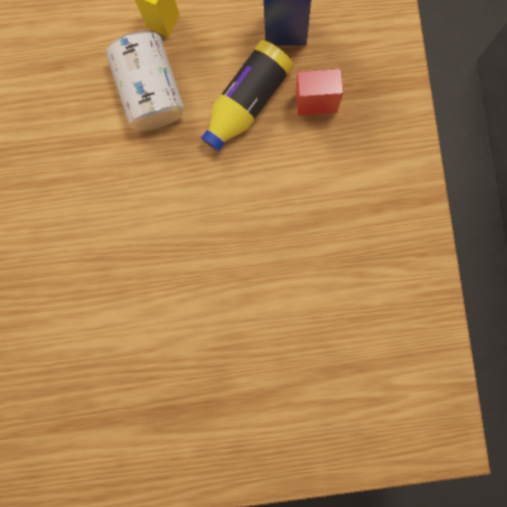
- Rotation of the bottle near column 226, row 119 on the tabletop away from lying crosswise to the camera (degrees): 54
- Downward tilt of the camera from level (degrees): 86
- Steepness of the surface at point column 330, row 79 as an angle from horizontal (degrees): 0
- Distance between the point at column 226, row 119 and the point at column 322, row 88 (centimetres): 13.2
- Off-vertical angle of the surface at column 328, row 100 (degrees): 0
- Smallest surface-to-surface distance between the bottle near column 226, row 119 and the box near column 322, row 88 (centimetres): 1.9
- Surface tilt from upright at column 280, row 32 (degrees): 0
